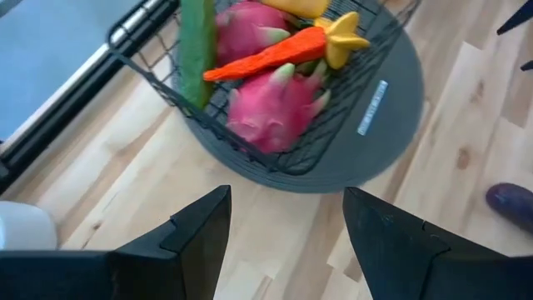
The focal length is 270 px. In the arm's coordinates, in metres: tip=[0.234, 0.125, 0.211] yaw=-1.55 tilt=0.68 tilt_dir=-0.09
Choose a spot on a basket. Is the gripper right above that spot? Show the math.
Basket: at (154, 15)
Spot straight below the gripper: (261, 230)
Offset right in the image ≈ -0.159 m
Offset up in the image ≈ 0.298 m
Image right, in the arm's axes = (cos(yaw), sin(yaw)) = (cos(-1.55), sin(-1.55)) = (0.021, -1.000)
Image up, in the arm's axes = (-sin(yaw), cos(yaw)) = (1.000, 0.021)
Move = offset right × image right + offset up × image up = -0.159 × (0.021, -1.000) + 0.298 × (1.000, 0.021) = (0.295, 0.165) m
Goal = tip + move = (0.234, 0.125) + (0.295, 0.165) = (0.529, 0.290) m
Distance to move = √(0.295² + 0.165²) = 0.338 m
Lined up (within 0.02 m)? 0.338 ≥ 0.02, so no
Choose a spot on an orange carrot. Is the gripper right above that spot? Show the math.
Orange carrot: at (301, 49)
Spot straight below the gripper: (261, 230)
Offset right in the image ≈ 0.039 m
Offset up in the image ≈ 0.192 m
Image right, in the arm's axes = (cos(yaw), sin(yaw)) = (cos(-1.55), sin(-1.55)) = (0.021, -1.000)
Image up, in the arm's axes = (-sin(yaw), cos(yaw)) = (1.000, 0.021)
Move = offset right × image right + offset up × image up = 0.039 × (0.021, -1.000) + 0.192 × (1.000, 0.021) = (0.193, -0.035) m
Goal = tip + move = (0.234, 0.125) + (0.193, -0.035) = (0.427, 0.090) m
Distance to move = √(0.193² + (-0.035)²) = 0.196 m
Lined up (within 0.02 m)? 0.196 ≥ 0.02, so no
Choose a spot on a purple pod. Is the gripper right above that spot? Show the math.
Purple pod: at (510, 199)
Spot straight below the gripper: (261, 230)
Offset right in the image ≈ 0.313 m
Offset up in the image ≈ 0.036 m
Image right, in the arm's axes = (cos(yaw), sin(yaw)) = (cos(-1.55), sin(-1.55)) = (0.021, -1.000)
Image up, in the arm's axes = (-sin(yaw), cos(yaw)) = (1.000, 0.021)
Move = offset right × image right + offset up × image up = 0.313 × (0.021, -1.000) + 0.036 × (1.000, 0.021) = (0.043, -0.312) m
Goal = tip + move = (0.234, 0.125) + (0.043, -0.312) = (0.277, -0.187) m
Distance to move = √(0.043² + (-0.312)²) = 0.315 m
Lined up (within 0.02 m)? 0.315 ≥ 0.02, so no
